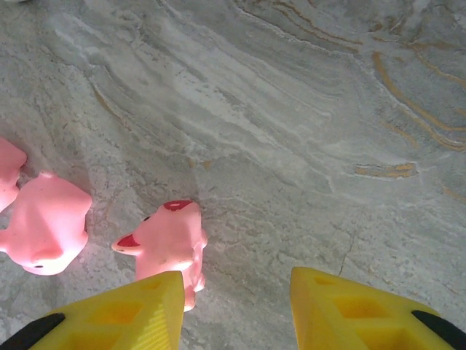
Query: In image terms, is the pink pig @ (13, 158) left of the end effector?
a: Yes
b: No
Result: a: Yes
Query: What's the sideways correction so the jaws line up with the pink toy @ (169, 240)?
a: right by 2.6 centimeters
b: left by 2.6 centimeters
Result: b: left by 2.6 centimeters
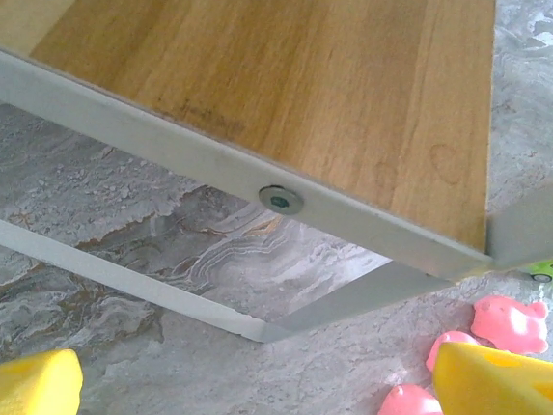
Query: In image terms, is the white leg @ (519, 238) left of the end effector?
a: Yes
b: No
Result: b: No
